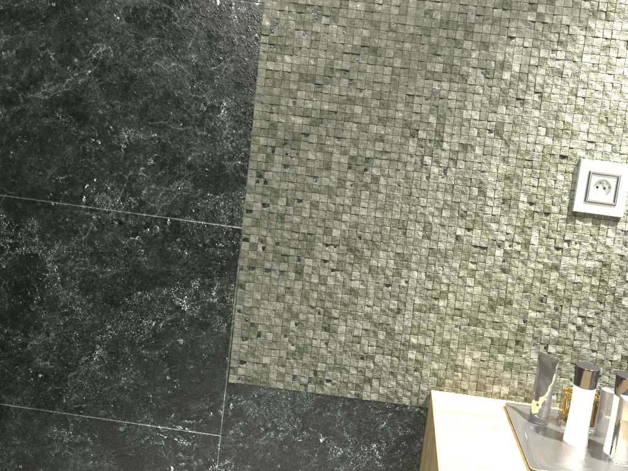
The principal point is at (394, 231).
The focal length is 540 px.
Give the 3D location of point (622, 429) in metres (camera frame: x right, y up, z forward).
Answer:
(4.82, -4.20, 11.35)

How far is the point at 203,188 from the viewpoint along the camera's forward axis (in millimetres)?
1345

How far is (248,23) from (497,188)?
728mm

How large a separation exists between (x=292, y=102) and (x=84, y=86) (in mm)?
521

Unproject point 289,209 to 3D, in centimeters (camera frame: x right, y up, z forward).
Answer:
(-26, 6, 134)

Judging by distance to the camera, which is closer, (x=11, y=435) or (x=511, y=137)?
(x=511, y=137)

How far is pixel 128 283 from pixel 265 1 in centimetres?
79

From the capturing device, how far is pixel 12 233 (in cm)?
137

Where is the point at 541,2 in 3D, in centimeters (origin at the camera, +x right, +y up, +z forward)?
(35, 54, 128)

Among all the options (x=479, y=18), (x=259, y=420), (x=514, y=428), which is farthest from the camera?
(x=259, y=420)

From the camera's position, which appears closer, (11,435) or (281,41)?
(281,41)

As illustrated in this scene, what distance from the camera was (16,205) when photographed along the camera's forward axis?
4.48ft

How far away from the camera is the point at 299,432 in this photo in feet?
4.57

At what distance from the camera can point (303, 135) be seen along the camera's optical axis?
4.35 feet

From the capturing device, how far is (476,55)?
1.29m

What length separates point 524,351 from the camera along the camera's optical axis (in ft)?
4.43

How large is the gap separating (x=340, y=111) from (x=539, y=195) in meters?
0.53

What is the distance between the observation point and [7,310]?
139 cm

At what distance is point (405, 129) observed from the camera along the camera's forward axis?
1312 millimetres

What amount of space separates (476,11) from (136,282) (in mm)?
1084

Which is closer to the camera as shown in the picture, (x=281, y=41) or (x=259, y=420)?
(x=281, y=41)

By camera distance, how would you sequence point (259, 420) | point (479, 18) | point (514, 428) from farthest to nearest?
point (259, 420)
point (479, 18)
point (514, 428)

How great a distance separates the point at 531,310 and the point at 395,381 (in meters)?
0.39
